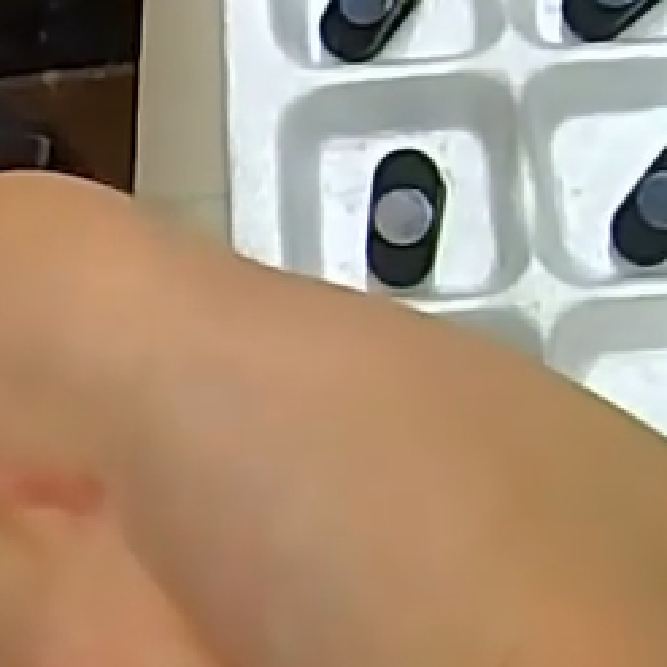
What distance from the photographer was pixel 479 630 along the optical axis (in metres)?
0.12

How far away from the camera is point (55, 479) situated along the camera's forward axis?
147 mm

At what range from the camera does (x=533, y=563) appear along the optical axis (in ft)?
0.41

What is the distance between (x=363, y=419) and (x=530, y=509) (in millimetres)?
16

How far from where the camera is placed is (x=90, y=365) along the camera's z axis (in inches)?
5.69

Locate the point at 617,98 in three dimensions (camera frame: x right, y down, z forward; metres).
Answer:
(0.050, -0.042, 0.270)

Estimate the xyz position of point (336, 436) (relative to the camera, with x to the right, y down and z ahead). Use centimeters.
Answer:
(0.0, 0.9, 13.1)

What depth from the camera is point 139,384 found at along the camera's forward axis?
14.1 cm

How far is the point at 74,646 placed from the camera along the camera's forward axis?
14.7 centimetres

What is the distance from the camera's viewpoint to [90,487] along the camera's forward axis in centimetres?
14.5

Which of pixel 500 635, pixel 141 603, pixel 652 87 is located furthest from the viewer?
pixel 652 87

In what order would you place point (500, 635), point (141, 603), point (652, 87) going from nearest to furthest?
point (500, 635) < point (141, 603) < point (652, 87)

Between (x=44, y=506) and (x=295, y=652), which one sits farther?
(x=44, y=506)

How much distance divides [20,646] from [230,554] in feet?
0.10

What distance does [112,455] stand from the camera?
14.4cm

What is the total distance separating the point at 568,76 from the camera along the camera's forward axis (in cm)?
26.8

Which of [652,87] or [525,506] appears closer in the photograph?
[525,506]

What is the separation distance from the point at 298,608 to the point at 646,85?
0.17 meters

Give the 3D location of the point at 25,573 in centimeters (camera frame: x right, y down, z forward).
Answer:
(-2.9, 2.3, 15.0)
